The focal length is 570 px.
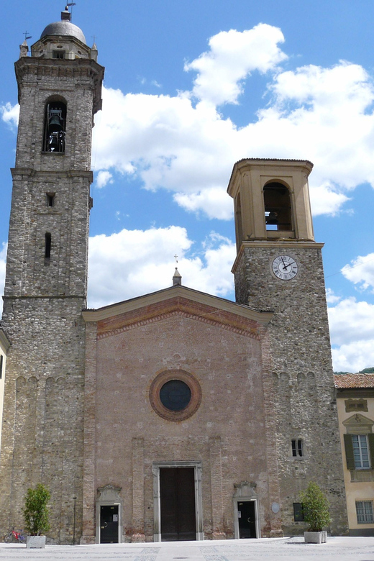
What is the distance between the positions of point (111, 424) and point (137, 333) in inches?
145

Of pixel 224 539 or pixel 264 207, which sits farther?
pixel 264 207

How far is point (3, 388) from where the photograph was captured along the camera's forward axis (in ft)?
70.2

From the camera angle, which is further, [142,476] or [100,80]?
[100,80]

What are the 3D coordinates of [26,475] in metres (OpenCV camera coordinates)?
(-5.81, 7.09, 20.53)

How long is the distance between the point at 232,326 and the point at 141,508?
779 centimetres

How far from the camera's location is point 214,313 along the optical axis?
23.3m

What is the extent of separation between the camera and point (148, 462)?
68.9 ft

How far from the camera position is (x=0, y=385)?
20.8m

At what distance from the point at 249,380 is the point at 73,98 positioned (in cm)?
1541

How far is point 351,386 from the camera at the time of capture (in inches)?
918

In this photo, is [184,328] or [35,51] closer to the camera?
[184,328]

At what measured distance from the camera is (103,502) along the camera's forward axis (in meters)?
20.3

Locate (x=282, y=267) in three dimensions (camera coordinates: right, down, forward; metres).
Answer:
(4.19, -0.55, 24.89)

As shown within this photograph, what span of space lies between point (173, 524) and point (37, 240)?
1259 cm

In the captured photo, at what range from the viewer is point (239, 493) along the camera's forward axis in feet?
68.8

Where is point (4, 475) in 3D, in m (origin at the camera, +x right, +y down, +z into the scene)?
(-6.57, 7.04, 20.38)

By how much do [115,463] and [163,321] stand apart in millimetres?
5781

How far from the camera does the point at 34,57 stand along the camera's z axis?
26.7 m

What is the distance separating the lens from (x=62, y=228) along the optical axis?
24.3 metres

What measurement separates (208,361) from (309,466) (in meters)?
5.59
